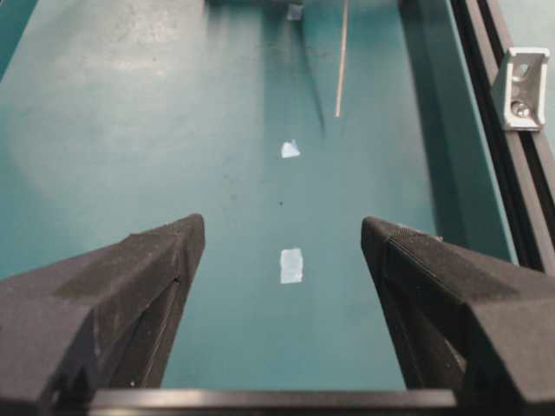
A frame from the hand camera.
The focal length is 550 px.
Query: Compute the depth of the point at x=285, y=126 in camera coordinates. Round it. Answer in a sentence.
Result: Relative to the camera, the point at x=285, y=126 sits at a depth of 31 cm.
Query: So how far away from us is the silvery bracket at x=520, y=82 in this picture? Round it. Answer in a sentence.
Result: From the lens, the silvery bracket at x=520, y=82 is about 27 cm away.
Query: Estimate how far the silvery bracket at x=520, y=82 lies from the point at x=298, y=97 in the physical scene. Round it. Answer in a sentence.
Result: The 3D distance between the point at x=298, y=97 and the silvery bracket at x=520, y=82 comes to 12 cm.
Query: Which object, the point at x=511, y=107 or the point at x=100, y=259, has more distance to the camera? Answer in a sentence.
Result: From the camera's viewpoint, the farther of the point at x=511, y=107 and the point at x=100, y=259 is the point at x=511, y=107.
Query: Quick check: how far is the point at x=285, y=126 from the point at x=146, y=142? Round it. Answer in a sentence.
Result: Measured in 3D, the distance from the point at x=285, y=126 to the point at x=146, y=142 is 8 cm.
Query: Give me the depth of the point at x=146, y=142. Round it. Answer in a sentence.
Result: The point at x=146, y=142 has a depth from the camera of 30 cm.
